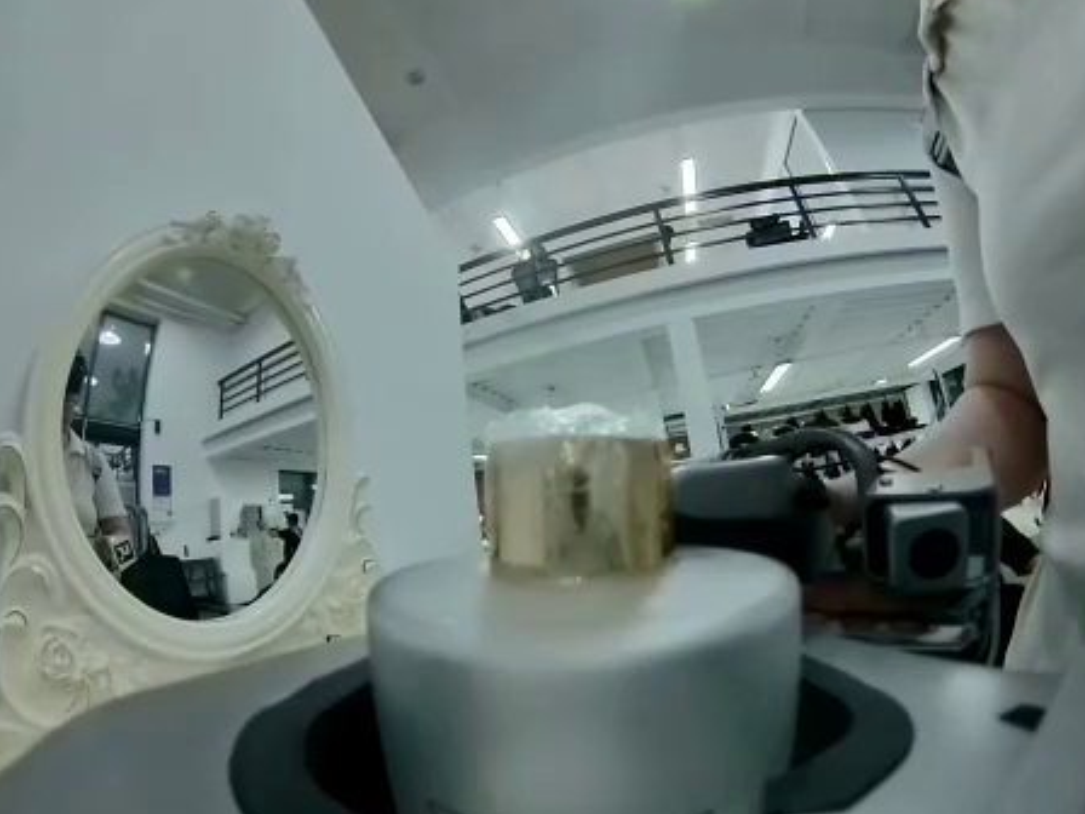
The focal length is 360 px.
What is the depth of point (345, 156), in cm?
70.4
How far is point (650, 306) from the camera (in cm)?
306.0
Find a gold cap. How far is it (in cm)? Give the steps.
Pixel: (577, 507)
Opposite edges: (578, 437), (578, 575)
Apparent span = 575 - 437 = 138 px
Real span ≈ 3.1 cm
Depth = focal length × real span / apparent span = 360 × 3.1 / 138 = 8.1 cm
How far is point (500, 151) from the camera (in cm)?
333.9
